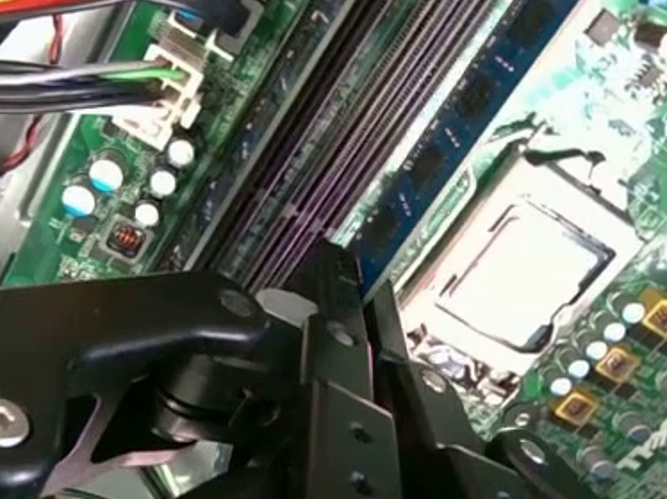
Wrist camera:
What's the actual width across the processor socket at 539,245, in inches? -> 2.1 inches
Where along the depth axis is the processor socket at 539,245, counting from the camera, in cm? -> 18.6 centimetres
